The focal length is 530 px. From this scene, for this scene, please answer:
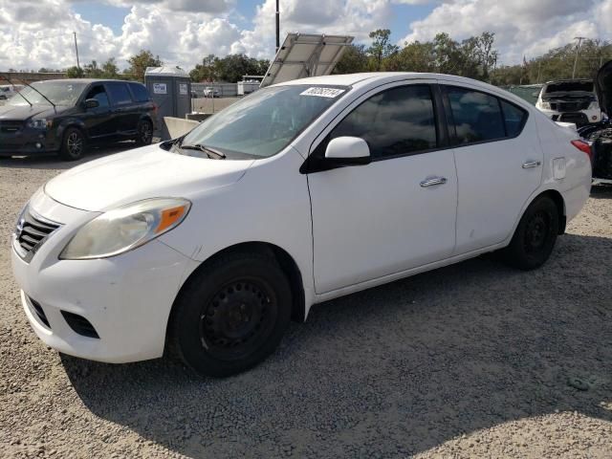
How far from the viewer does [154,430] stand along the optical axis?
261 centimetres

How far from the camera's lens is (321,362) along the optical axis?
3.23 meters

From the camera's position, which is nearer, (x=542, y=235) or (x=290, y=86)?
(x=290, y=86)

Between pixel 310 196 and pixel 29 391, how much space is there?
6.24ft

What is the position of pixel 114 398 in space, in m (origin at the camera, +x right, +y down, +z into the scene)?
(-1.04, 0.92, 2.86)

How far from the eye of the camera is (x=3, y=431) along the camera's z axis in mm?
2578

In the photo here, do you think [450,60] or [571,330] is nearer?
[571,330]

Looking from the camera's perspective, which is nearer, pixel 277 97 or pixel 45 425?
pixel 45 425

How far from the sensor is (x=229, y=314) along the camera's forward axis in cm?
292

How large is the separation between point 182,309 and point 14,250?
109 cm

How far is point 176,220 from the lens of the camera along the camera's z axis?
2654mm

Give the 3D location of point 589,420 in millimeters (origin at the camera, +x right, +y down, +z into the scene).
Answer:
(1457, 980, 2699)

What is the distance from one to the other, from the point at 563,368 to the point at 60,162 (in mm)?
10960

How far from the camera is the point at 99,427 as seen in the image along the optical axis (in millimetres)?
2625

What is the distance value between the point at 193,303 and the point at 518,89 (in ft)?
88.9

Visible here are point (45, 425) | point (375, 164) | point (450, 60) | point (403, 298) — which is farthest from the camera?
point (450, 60)

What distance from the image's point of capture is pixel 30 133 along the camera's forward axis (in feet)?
34.5

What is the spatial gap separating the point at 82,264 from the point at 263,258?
0.94 m

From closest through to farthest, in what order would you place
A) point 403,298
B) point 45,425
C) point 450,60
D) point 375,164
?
point 45,425 → point 375,164 → point 403,298 → point 450,60

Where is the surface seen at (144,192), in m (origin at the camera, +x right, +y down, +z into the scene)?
(-0.86, -0.20, 2.79)

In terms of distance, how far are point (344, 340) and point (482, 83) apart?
7.80ft

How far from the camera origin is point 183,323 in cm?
274

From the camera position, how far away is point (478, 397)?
2883 millimetres
